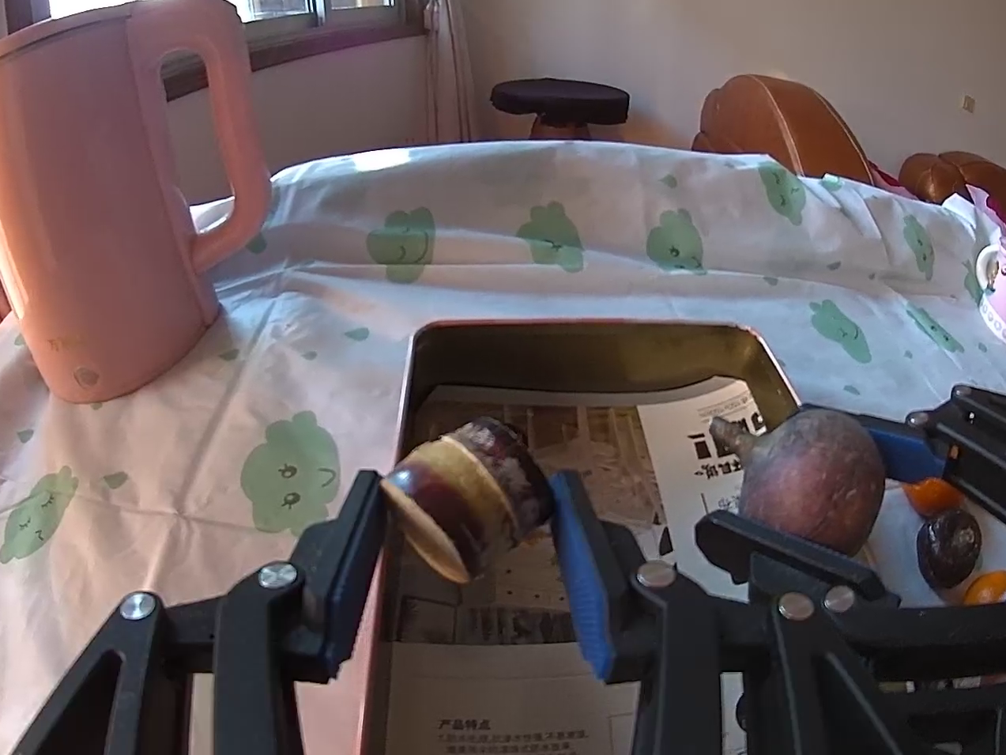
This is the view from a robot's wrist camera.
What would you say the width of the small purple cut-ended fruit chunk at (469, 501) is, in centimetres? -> Probably around 3.4 cm.
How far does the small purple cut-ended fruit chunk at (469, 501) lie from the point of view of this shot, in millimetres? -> Somewhere near 97 mm.
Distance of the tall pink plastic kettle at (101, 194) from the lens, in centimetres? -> It's roughly 18.6 cm from the lens.
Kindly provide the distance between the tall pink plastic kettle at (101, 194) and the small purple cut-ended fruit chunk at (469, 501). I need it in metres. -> Straight line: 0.239 m.
